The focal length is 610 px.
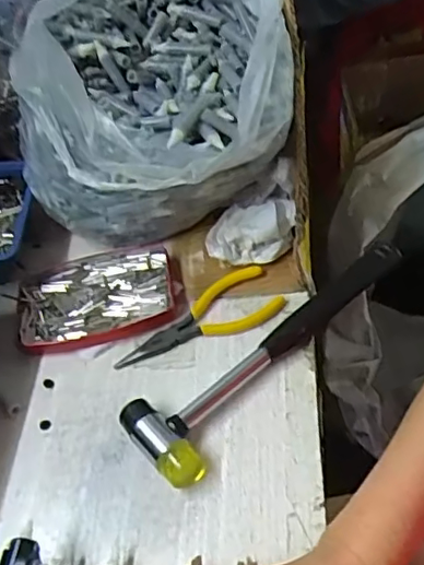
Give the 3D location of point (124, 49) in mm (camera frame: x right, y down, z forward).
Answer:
(-71, -187, 491)

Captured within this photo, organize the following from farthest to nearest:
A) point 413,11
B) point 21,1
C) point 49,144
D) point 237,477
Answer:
point 413,11 → point 21,1 → point 49,144 → point 237,477

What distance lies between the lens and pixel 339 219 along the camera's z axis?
2.135ft

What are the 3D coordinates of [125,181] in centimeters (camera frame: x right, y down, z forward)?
(-6.2, -7.2, 43.8)

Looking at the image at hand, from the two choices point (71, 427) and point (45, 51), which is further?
point (45, 51)

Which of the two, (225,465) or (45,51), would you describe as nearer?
(225,465)

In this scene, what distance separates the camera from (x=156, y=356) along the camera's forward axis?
1.445 feet

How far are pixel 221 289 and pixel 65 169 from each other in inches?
5.96

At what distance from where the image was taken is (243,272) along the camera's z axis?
0.467 meters

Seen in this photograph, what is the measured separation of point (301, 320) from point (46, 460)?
0.195 metres

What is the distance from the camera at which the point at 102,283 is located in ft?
1.628

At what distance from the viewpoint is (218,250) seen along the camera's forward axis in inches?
18.71

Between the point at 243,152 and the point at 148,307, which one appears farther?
the point at 148,307

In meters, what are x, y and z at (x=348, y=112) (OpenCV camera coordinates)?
(0.236, -0.296, 1.046)

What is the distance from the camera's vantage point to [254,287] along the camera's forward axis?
0.470m

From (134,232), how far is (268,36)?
181 millimetres

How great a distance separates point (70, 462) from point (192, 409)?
3.44 inches

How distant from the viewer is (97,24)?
508mm

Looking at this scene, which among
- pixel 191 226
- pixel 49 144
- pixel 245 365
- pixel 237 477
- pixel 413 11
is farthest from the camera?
pixel 413 11

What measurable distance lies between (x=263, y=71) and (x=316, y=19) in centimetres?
82.7

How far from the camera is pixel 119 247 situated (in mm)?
511

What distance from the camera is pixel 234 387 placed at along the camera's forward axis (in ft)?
1.328

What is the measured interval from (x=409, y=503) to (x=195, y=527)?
0.132 m
